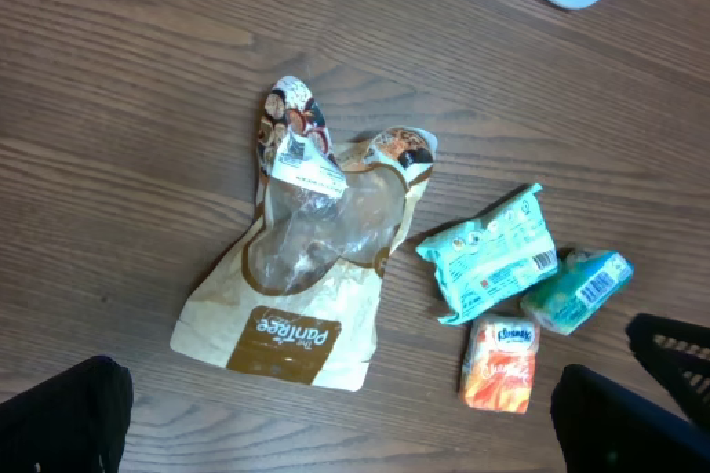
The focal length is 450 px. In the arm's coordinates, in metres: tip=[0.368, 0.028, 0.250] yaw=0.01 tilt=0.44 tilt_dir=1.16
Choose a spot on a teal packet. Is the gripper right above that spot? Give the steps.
Teal packet: pixel (491, 254)
Spot straight below the gripper: (276, 257)
Error right in the picture ≈ 0.168 m
Error up in the picture ≈ -0.001 m
Picture right, in the arm's axes = (cos(yaw), sin(yaw)) = (cos(0.01), sin(0.01)) = (1.000, 0.010)
Picture up, in the arm's axes = (-sin(yaw), cos(yaw)) = (-0.010, 1.000)
Move = error right * picture right + error up * picture up = 0.168 * (1.000, 0.010) + (-0.001) * (-0.010, 1.000) = (0.168, 0.001) m
Goal = tip + move = (0.368, 0.028) + (0.168, 0.001) = (0.536, 0.029) m
Length of the move = sqrt(0.168^2 + 0.001^2) = 0.168 m
Lined up (within 0.02 m)? 0.168 >= 0.02, so no
